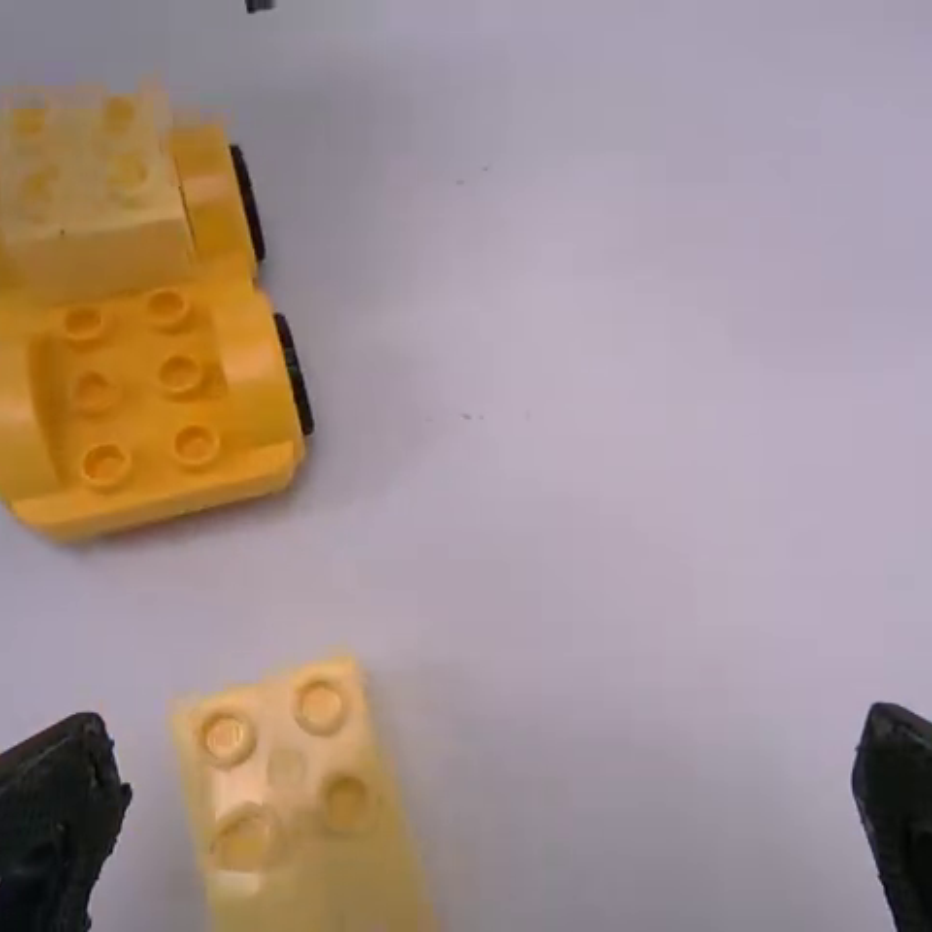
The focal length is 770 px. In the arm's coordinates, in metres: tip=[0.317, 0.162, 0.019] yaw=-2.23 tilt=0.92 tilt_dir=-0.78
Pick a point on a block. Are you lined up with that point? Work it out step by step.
Block: pixel (299, 835)
Going straight down, the gripper lands at: (443, 786)
Offset right in the image: about -0.025 m
Offset up in the image: about -0.009 m
Image right, in the arm's axes = (cos(yaw), sin(yaw)) = (cos(-2.23), sin(-2.23)) = (-0.612, -0.790)
Image up, in the arm's axes = (-sin(yaw), cos(yaw)) = (0.790, -0.612)
Move = offset right * image right + offset up * image up = -0.025 * (-0.612, -0.790) + (-0.009) * (0.790, -0.612) = (0.008, 0.025) m
New position = tip + move = (0.317, 0.162) + (0.008, 0.025) = (0.325, 0.187) m
Length of the move = sqrt(0.008^2 + 0.025^2) = 0.026 m
Lined up (within 0.02 m)? 0.026 >= 0.02, so no
